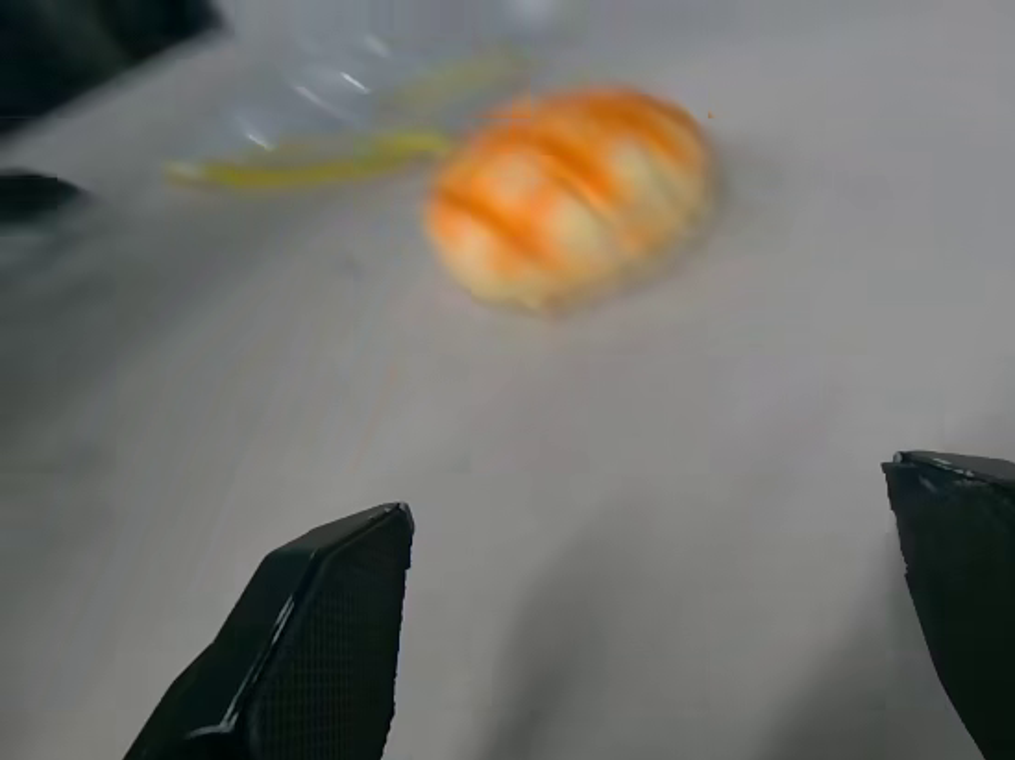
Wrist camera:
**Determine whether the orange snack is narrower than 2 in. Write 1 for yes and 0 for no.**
0

